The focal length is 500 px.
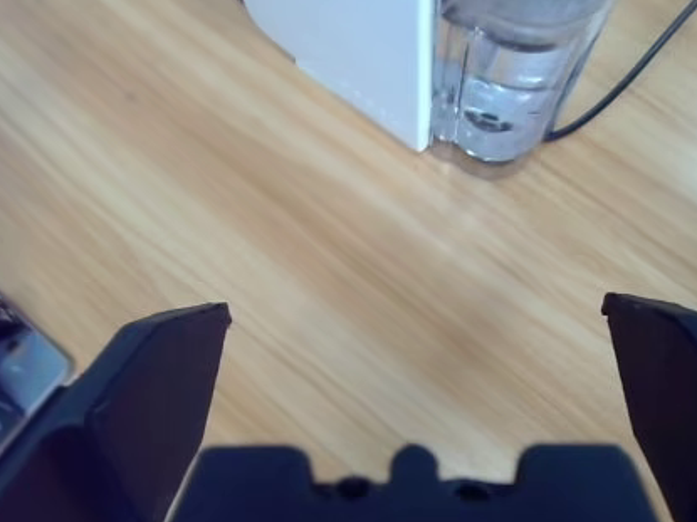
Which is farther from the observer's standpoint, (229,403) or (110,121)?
(110,121)

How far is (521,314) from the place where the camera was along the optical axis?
334mm

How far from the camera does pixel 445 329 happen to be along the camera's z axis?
1.105 ft

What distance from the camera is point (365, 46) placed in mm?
326

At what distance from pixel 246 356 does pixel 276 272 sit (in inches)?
2.47

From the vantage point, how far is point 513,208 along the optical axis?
36.1 cm

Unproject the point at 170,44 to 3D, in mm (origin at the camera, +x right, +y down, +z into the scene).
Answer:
(-138, -168, 443)

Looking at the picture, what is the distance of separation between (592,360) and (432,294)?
0.389 feet

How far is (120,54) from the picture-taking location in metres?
0.445

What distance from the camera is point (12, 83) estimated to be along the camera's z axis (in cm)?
44.8

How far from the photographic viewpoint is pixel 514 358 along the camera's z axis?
0.324 m

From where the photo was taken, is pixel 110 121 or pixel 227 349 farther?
pixel 110 121

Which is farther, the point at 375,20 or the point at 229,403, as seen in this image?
the point at 229,403

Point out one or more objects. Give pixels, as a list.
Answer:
- clear water tank [516, 47]
- black power cord [676, 24]

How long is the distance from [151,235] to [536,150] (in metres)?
0.289

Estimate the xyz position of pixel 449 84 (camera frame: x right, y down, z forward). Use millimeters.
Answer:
(61, -104, 309)

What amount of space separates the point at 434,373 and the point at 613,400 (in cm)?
12.3

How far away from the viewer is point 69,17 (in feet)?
1.522
